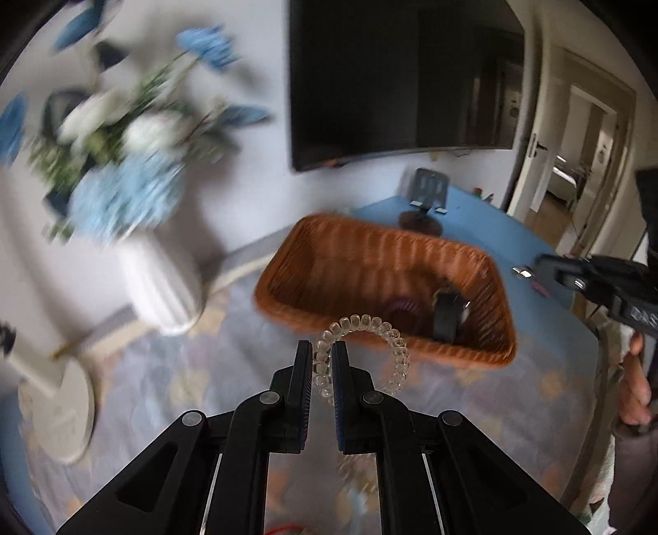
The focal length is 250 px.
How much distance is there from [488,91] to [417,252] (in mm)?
479

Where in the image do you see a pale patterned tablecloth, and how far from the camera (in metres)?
[184, 371], 0.249 metres

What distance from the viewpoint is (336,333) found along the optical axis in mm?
136

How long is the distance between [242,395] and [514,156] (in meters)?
1.765

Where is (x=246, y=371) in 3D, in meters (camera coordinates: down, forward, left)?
(0.101, 0.257, 0.084)

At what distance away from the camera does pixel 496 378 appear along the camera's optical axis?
0.242 meters

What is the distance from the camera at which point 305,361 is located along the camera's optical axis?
10.0cm

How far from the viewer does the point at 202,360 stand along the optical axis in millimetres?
261

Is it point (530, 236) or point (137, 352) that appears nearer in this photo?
point (137, 352)

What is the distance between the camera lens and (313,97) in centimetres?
21.2

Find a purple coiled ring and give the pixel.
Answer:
[401,311]

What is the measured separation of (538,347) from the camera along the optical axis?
27.0 centimetres

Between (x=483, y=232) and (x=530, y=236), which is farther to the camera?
(x=483, y=232)

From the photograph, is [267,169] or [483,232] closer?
[267,169]

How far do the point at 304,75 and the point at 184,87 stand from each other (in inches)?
5.48

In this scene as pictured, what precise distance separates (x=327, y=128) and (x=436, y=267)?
242mm

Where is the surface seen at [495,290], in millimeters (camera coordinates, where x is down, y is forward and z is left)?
(14, 273, -220)

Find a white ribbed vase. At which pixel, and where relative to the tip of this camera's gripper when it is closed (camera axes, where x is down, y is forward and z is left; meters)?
[160, 284], offset (-0.030, 0.093, 0.168)

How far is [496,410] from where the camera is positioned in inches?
8.38

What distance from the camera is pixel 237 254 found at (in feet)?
1.231

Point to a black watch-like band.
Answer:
(446, 315)

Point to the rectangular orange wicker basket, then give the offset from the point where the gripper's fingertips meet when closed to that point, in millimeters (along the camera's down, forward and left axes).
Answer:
(329, 264), offset (-57, 235, -9)

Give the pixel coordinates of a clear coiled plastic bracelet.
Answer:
[362, 354]
